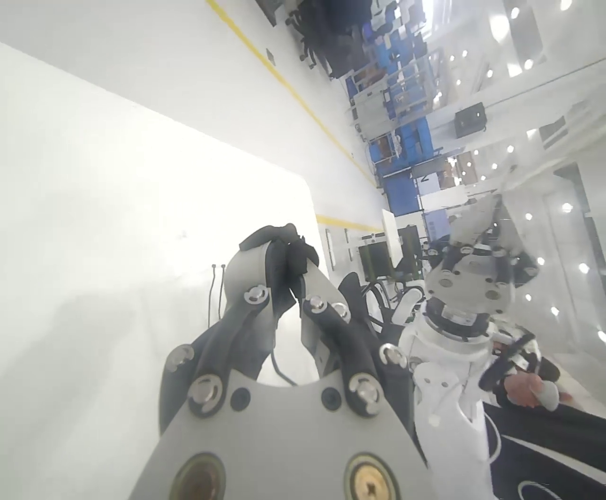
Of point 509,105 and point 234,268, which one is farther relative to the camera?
point 509,105

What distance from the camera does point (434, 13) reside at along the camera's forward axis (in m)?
4.280

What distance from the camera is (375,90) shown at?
181.59 inches

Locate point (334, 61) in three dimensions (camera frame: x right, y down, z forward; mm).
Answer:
(705, -3101, 3496)

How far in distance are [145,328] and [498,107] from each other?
6401mm

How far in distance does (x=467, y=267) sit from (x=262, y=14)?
3.192 meters

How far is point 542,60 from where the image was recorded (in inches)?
152.72

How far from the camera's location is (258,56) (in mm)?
1969

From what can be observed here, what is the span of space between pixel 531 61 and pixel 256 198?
6.689 meters

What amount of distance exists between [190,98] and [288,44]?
2.224 m

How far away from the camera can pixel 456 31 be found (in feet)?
14.065

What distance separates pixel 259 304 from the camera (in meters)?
0.088

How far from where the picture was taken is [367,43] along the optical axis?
383.6cm

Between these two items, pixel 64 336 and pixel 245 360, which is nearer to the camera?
pixel 245 360

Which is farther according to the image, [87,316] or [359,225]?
[359,225]

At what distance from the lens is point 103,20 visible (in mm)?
919

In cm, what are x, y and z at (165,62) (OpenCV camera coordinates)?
(-67.8, -100.3, 113.9)
